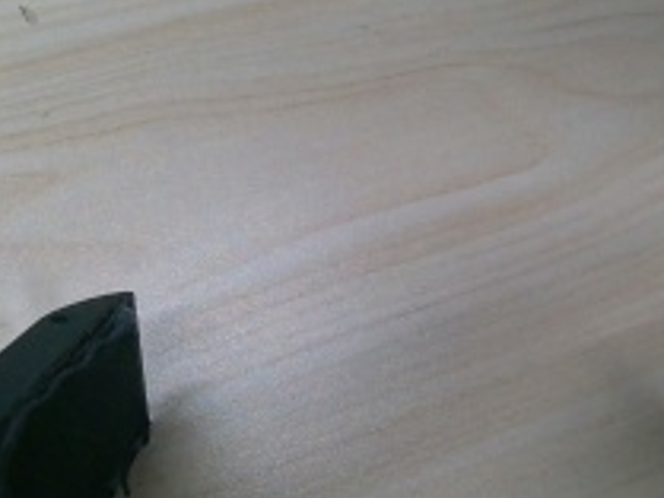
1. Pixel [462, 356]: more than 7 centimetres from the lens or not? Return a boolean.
true
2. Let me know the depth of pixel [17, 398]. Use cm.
6.4 centimetres
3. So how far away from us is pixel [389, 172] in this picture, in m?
0.127 metres
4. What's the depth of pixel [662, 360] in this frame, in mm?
106 millimetres
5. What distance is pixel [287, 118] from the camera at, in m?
0.135 metres
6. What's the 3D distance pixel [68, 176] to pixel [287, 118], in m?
0.042 metres
